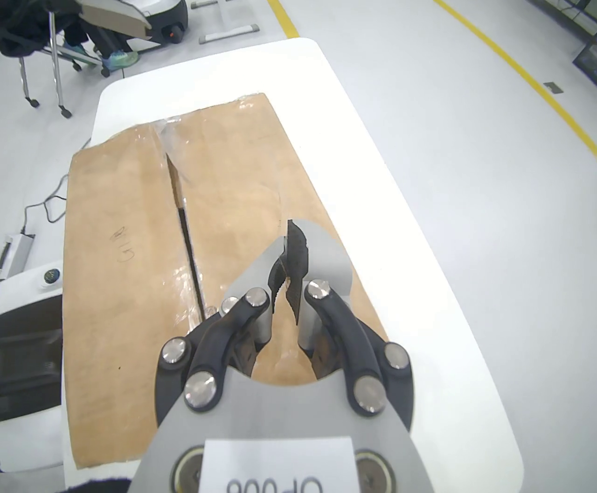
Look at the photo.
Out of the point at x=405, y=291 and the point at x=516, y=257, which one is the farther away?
It's the point at x=516, y=257.
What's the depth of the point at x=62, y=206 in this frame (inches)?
The point at x=62, y=206 sits about 46.8 in away.
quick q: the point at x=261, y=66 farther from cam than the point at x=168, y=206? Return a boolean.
True
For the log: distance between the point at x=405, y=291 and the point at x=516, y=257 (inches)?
That's roughly 40.9 in.
